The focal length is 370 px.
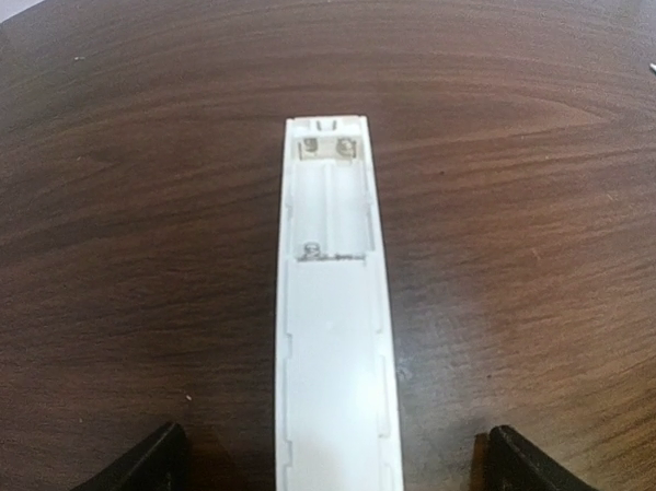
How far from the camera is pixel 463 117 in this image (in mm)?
161

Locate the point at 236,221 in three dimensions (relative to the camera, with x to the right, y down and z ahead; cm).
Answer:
(-3.4, -0.9, 13.4)

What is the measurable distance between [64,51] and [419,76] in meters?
0.292

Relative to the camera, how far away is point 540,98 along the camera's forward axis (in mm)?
172

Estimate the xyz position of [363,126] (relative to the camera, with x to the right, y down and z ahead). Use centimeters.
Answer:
(1.2, -4.3, 12.7)

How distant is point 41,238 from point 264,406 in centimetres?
12.9

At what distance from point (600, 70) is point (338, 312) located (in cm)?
26.4

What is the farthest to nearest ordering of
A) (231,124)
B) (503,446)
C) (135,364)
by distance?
(231,124), (135,364), (503,446)

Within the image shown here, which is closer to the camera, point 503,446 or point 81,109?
point 503,446

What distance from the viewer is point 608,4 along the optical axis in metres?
0.286

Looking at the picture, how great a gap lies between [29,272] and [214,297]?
9.4 cm

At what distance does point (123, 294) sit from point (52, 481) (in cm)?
7.6

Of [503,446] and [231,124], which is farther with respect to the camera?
[231,124]

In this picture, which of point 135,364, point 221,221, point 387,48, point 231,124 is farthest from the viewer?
point 387,48

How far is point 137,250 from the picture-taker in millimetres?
129

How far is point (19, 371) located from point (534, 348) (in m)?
0.192

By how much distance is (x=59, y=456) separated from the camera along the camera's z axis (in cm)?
9.0

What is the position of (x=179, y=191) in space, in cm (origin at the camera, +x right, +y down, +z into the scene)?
(-6.1, -2.2, 14.2)

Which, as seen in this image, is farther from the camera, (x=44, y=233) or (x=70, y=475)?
(x=44, y=233)

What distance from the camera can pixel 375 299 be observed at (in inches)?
3.70

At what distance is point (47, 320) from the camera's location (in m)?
0.115

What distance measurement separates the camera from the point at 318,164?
11.9 centimetres

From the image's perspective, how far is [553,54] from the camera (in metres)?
0.201
